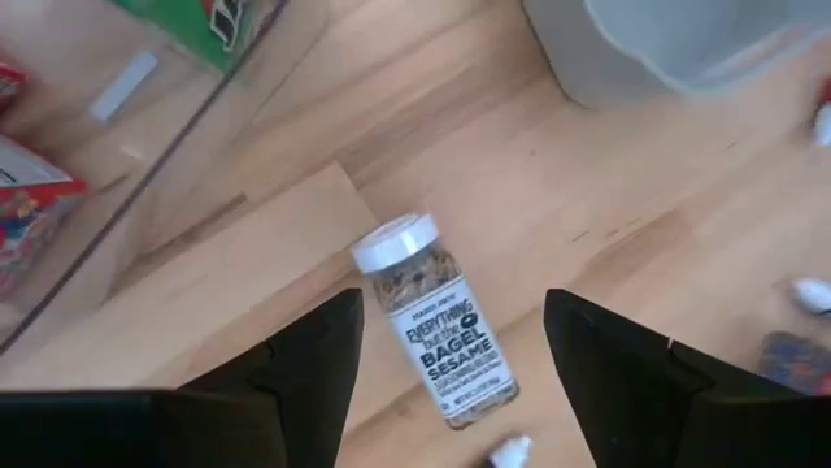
Question for the scene: gripper goes 3 inches ahead in its facing direction — is the grey plastic bin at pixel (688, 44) still beyond it? Return a boolean.
True

Question for the scene: gripper goes 1 inch ahead in its facing direction — is the white cap at pixel (394, 242) still beyond it? Return a boolean.
True

Is the white cap at pixel (394, 242) within 0.53 inches of the gripper's line of approach? Return a boolean.
False

